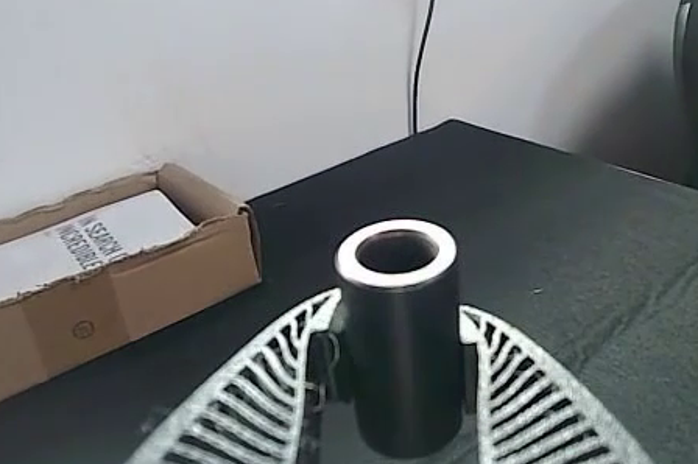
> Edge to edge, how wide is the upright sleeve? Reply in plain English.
Probably around 22 millimeters.
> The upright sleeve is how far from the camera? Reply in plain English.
Estimated at 118 millimeters.
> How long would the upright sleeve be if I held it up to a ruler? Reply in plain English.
Maybe 43 millimeters.
